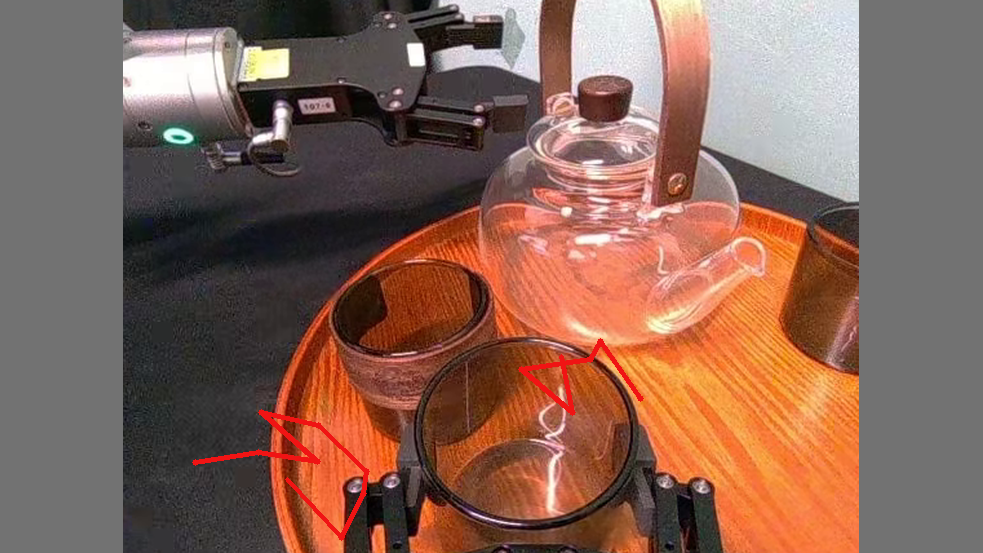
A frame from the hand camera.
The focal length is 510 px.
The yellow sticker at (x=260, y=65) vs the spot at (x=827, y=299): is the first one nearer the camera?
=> no
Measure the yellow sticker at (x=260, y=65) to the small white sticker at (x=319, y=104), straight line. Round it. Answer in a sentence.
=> The actual distance between the yellow sticker at (x=260, y=65) and the small white sticker at (x=319, y=104) is close to 4 cm.
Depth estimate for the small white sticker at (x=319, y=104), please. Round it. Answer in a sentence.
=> The small white sticker at (x=319, y=104) is at a depth of 28 cm.
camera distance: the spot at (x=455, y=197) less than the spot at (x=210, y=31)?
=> no
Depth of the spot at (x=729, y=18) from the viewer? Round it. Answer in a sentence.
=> Along the camera's viewing axis, the spot at (x=729, y=18) is 42 cm out.
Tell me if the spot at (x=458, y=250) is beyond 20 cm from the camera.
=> yes
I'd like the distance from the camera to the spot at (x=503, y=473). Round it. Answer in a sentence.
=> The z-distance from the camera to the spot at (x=503, y=473) is 19 cm.
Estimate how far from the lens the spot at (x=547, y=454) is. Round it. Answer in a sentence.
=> The z-distance from the camera to the spot at (x=547, y=454) is 20 cm.
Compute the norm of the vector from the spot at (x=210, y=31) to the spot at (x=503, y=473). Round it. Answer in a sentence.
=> From the spot at (x=210, y=31) to the spot at (x=503, y=473) it is 26 cm.
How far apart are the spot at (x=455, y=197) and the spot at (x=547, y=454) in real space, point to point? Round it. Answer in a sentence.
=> Taking depth into account, the spot at (x=455, y=197) and the spot at (x=547, y=454) are 28 cm apart.
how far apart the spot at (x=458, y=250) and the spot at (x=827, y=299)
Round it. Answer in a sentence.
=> The direct distance between the spot at (x=458, y=250) and the spot at (x=827, y=299) works out to 22 cm.
